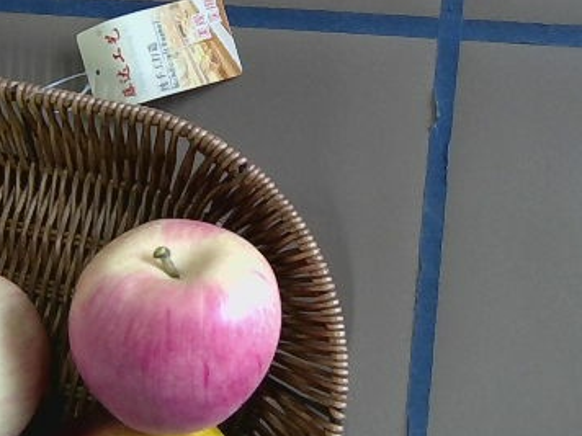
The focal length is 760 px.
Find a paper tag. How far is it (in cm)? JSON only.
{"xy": [147, 54], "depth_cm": 35.5}
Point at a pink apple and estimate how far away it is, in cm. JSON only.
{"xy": [177, 301], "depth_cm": 27.2}
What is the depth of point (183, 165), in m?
0.332
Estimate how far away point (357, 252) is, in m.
0.352
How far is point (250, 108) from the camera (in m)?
0.359
